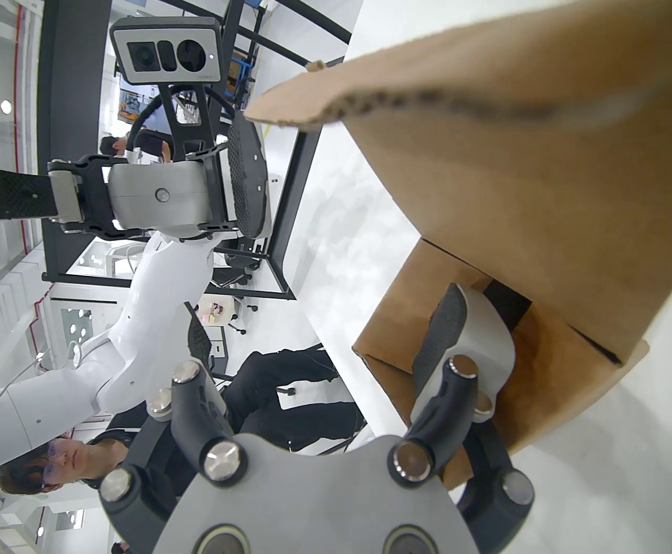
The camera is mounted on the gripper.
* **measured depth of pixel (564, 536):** 115 millimeters.
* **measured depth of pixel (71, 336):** 3920 millimeters.
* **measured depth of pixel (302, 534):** 49 millimeters.
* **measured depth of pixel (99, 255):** 3812 millimeters.
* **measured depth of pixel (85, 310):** 3925 millimeters.
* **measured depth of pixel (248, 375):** 898 millimeters.
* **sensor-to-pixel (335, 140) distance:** 358 millimeters.
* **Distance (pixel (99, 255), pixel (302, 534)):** 5126 millimeters.
